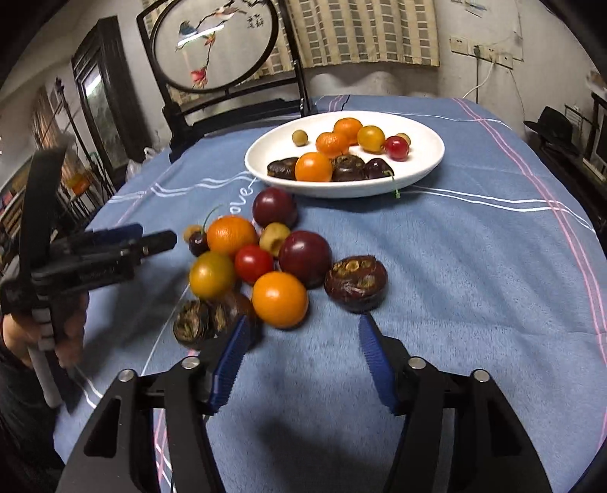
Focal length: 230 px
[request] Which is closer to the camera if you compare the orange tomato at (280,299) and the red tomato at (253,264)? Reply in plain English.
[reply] Out of the orange tomato at (280,299) and the red tomato at (253,264), closest to the camera is the orange tomato.
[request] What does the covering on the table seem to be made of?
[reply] Fabric
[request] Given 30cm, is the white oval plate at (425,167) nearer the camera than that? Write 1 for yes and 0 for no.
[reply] 1
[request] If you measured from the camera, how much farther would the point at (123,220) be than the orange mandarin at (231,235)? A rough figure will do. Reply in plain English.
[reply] Seen from the camera, the point at (123,220) lies further off than the orange mandarin at (231,235) by about 14cm.
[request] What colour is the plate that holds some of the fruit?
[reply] White
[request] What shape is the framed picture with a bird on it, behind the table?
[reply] The framed picture is round.
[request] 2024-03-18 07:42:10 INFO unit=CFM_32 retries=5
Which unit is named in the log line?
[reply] The unit named in the log line is CFM_32.
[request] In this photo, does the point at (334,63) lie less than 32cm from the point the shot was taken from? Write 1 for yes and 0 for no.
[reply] 0
